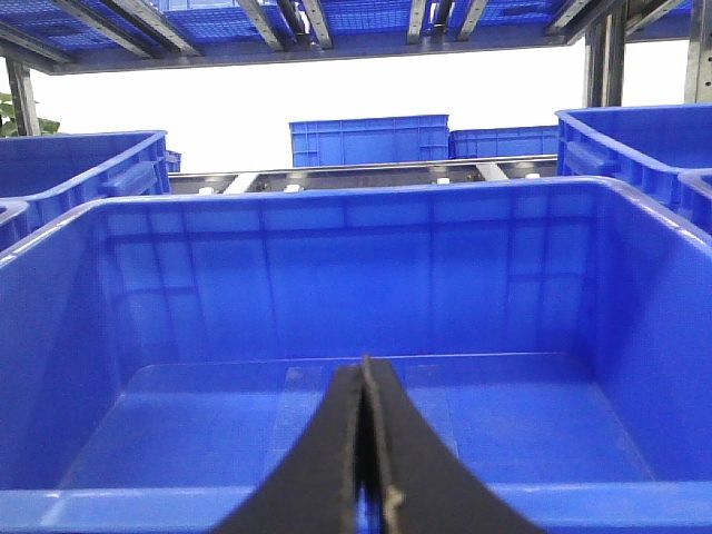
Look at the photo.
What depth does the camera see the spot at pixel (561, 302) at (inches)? 18.7in
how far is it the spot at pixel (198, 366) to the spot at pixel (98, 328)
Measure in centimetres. 9.9cm
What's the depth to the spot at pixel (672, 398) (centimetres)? 33.9cm
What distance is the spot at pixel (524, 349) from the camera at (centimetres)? 49.3cm
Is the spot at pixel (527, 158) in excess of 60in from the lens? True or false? False
